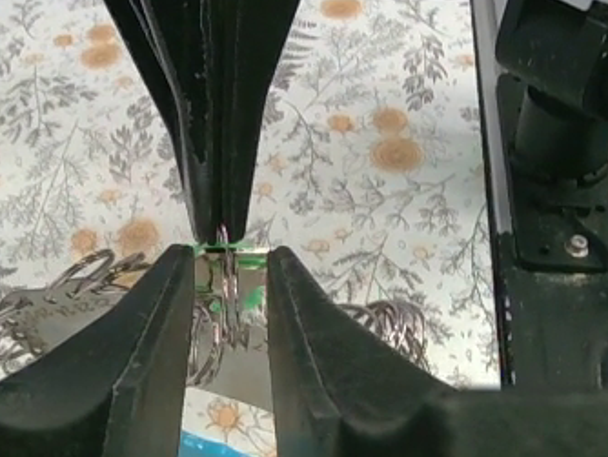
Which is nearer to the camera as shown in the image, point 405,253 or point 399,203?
point 405,253

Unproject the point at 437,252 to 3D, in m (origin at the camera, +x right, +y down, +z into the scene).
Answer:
(0.088, 0.015, 0.483)

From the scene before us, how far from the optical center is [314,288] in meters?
0.118

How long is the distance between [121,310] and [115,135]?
0.498 meters

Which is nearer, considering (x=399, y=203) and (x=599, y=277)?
(x=599, y=277)

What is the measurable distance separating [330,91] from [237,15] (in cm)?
47.6

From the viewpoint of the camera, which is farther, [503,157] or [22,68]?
[22,68]

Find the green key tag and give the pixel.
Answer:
(253, 263)

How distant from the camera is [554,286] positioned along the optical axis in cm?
45.8

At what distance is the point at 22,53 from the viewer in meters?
0.665

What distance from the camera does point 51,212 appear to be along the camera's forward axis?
52.1cm

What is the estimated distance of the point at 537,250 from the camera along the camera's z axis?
469mm

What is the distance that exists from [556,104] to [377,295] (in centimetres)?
16.8

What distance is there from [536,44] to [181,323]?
363mm

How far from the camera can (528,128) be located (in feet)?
1.610

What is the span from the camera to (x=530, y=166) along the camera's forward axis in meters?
0.504

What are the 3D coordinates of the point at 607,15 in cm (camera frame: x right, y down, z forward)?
(16.4, -11.6, 38.9)

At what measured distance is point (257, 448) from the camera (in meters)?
0.396
